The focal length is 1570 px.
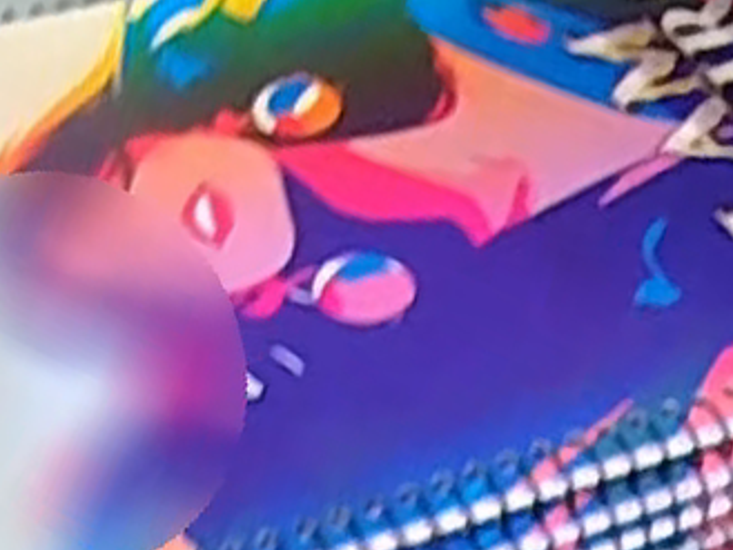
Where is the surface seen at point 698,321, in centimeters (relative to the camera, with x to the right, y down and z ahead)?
(6.3, 0.9, 29.5)

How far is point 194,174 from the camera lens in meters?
0.323

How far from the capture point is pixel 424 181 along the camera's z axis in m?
0.320

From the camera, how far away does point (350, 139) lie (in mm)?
328

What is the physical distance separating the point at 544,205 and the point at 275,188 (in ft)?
0.177

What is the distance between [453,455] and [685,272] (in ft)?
0.207

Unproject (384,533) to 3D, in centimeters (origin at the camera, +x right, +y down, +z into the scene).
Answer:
(0.3, 4.5, 27.0)

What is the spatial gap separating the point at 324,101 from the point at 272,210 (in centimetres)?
3.1

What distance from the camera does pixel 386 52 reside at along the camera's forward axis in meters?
0.342

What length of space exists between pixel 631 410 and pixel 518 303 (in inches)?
1.28

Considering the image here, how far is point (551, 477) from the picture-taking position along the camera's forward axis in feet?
0.901

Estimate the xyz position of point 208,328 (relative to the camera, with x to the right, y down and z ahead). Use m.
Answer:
(-0.029, 0.010, 0.297)

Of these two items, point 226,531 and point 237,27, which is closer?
point 226,531

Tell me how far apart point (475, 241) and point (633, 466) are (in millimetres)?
58

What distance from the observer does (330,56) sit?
34.1 centimetres

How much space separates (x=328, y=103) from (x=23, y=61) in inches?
2.58

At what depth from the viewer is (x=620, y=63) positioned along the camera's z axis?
0.343 metres

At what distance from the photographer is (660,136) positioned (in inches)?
12.88

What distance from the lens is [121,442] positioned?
0.281 meters
